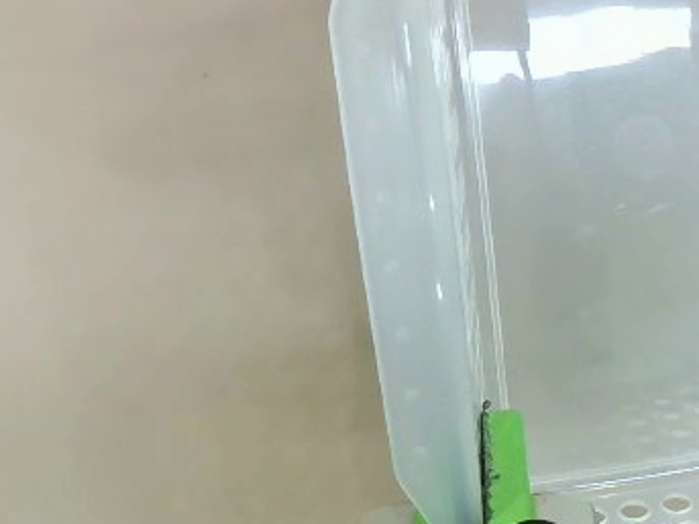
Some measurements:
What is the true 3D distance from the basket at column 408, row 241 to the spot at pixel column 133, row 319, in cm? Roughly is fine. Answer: 14 cm
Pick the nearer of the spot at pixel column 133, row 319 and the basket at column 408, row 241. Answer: the basket at column 408, row 241
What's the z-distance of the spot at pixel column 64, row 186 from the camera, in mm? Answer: 212 mm
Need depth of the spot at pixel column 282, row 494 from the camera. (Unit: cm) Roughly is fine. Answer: 23 cm
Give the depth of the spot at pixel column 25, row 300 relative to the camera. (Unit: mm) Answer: 226 mm
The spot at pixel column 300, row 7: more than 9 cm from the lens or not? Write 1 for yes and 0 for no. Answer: 1
